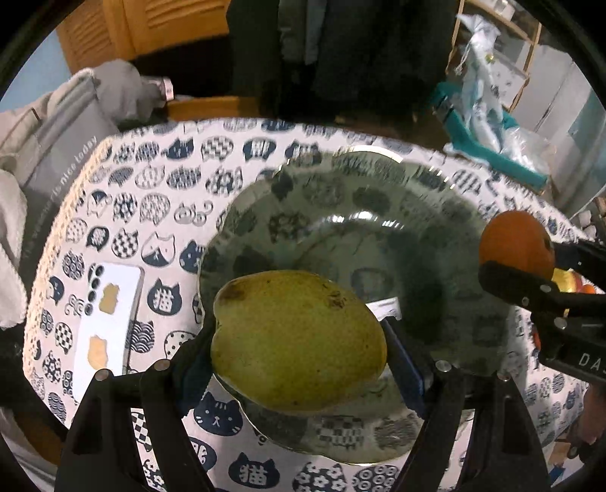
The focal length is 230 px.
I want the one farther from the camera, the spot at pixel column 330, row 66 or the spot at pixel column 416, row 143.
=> The spot at pixel column 416, row 143
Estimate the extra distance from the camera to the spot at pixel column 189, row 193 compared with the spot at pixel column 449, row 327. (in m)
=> Around 0.051 m
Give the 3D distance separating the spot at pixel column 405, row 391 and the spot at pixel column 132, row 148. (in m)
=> Around 0.381 m
